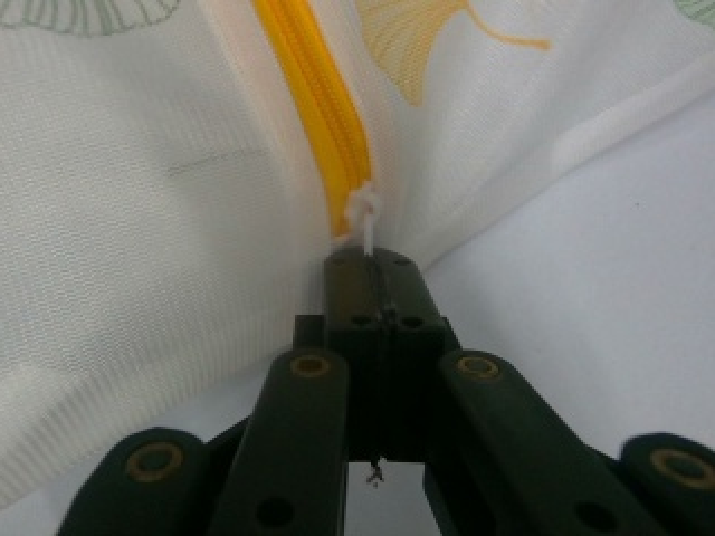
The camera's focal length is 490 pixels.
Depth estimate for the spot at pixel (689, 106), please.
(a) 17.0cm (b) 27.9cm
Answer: a
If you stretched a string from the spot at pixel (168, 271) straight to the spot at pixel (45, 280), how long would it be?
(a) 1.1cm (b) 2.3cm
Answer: b
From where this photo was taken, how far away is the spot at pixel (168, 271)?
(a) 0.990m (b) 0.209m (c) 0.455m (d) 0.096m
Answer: d
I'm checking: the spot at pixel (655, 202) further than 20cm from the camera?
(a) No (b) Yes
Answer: a
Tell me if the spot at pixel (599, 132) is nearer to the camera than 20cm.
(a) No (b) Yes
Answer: b
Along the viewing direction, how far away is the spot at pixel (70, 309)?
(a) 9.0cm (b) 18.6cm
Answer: a
